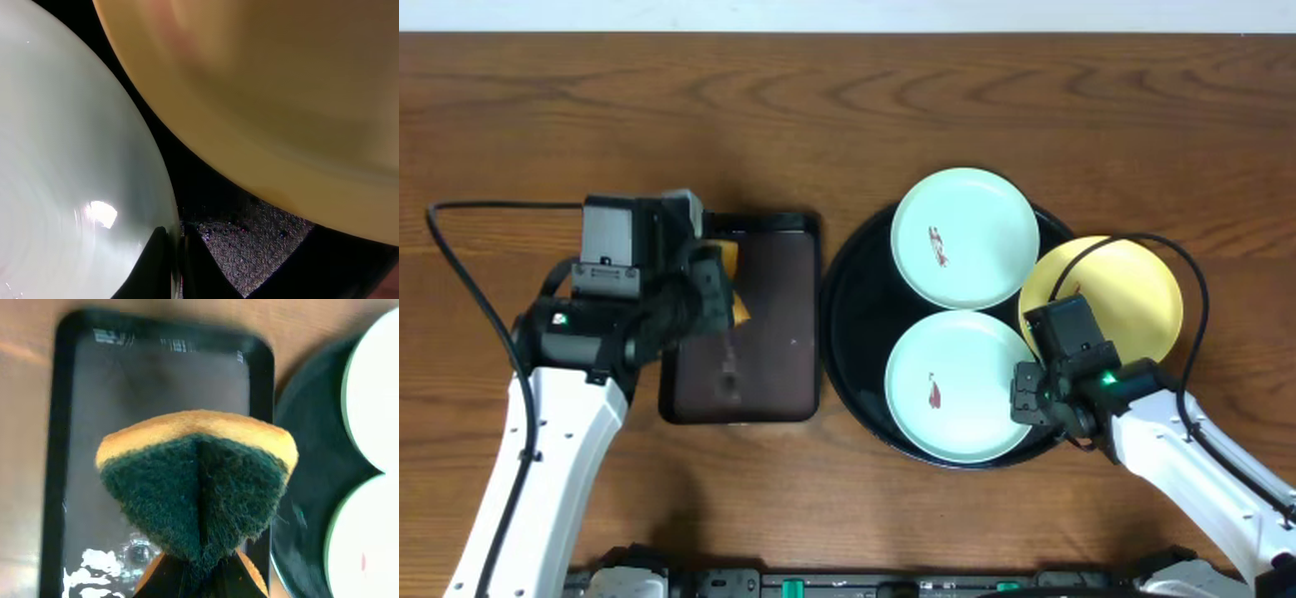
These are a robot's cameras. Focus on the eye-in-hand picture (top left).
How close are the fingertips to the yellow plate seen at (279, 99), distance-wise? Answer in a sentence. It's 63 millimeters.
